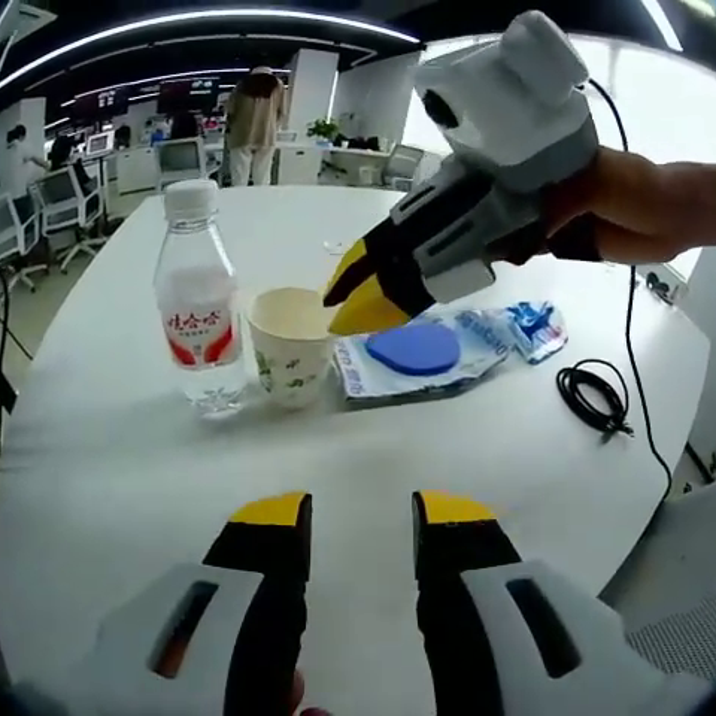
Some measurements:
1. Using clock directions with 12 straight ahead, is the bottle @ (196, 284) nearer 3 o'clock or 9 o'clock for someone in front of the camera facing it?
3 o'clock
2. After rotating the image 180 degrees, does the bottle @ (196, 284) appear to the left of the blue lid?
No
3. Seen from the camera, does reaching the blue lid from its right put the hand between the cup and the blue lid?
No
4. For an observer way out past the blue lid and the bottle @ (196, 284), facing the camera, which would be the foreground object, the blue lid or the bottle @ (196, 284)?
The blue lid
